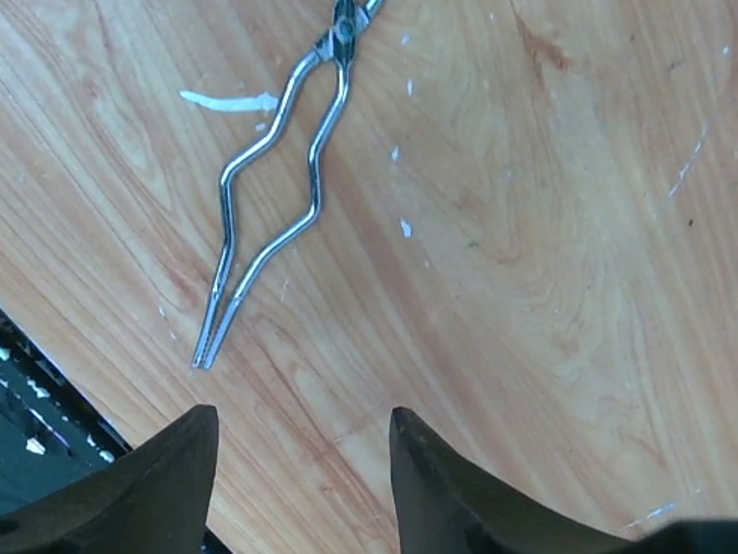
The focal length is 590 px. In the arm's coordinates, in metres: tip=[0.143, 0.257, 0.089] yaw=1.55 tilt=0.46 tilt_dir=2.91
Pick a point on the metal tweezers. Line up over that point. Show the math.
Metal tweezers: at (350, 17)
Going straight down, the gripper lands at: (288, 314)
Error right in the image ≈ 0.021 m
Error up in the image ≈ 0.098 m
Image right, in the arm's axes = (cos(yaw), sin(yaw)) = (cos(1.55), sin(1.55)) = (0.021, 1.000)
Image up, in the arm's axes = (-sin(yaw), cos(yaw)) = (-1.000, 0.021)
Move = error right × image right + error up × image up = 0.021 × (0.021, 1.000) + 0.098 × (-1.000, 0.021) = (-0.098, 0.023) m
New position = tip + move = (0.143, 0.257) + (-0.098, 0.023) = (0.045, 0.280) m
Length of the move = √((-0.098)² + 0.023²) = 0.101 m
Lined up already (within 0.02 m)? 0.101 ≥ 0.02, so no
